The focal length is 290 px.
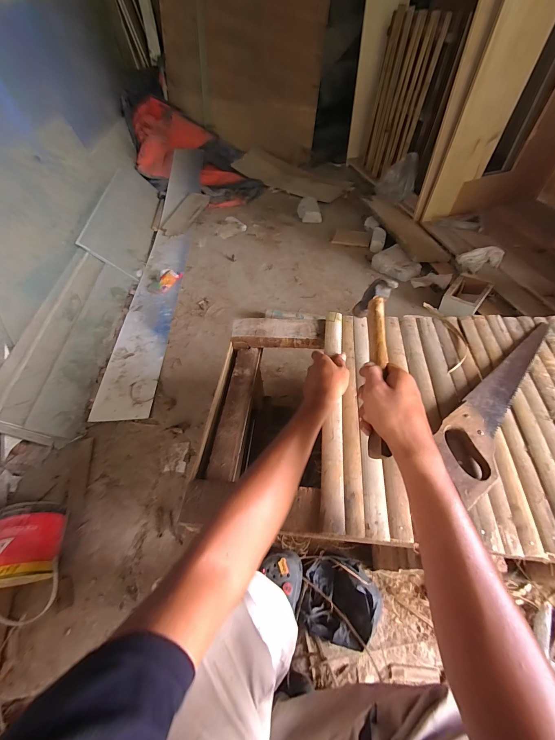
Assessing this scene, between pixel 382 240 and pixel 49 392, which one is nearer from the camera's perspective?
pixel 49 392

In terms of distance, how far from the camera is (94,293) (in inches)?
49.95

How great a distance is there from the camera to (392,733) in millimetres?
456

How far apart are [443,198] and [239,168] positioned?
1400 mm

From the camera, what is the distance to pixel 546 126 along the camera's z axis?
131.4 cm

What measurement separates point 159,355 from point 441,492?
1113 millimetres

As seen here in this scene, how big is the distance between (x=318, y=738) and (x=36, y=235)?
1678 mm

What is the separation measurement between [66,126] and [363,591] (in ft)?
7.121

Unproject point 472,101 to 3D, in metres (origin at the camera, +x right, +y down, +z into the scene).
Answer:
(0.791, -1.088, 1.165)

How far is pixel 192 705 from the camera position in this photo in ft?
0.944

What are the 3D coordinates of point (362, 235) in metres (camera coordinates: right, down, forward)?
(0.453, -0.717, 1.536)

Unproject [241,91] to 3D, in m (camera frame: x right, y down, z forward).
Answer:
(-0.256, -1.954, 2.022)

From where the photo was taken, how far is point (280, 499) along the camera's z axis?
1.124 feet

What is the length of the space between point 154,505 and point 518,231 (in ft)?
6.735

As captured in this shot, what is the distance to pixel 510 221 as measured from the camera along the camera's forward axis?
1543 mm

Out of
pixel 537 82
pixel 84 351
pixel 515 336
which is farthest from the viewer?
pixel 537 82

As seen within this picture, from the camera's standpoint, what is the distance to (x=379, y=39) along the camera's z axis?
1.640 meters

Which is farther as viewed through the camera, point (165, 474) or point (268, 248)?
point (268, 248)

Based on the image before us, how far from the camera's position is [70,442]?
96.8 centimetres

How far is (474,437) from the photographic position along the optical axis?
0.404 metres

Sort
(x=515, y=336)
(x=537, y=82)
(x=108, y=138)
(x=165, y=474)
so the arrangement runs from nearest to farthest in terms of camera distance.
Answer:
1. (x=515, y=336)
2. (x=165, y=474)
3. (x=537, y=82)
4. (x=108, y=138)

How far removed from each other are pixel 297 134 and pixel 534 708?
2.681 meters
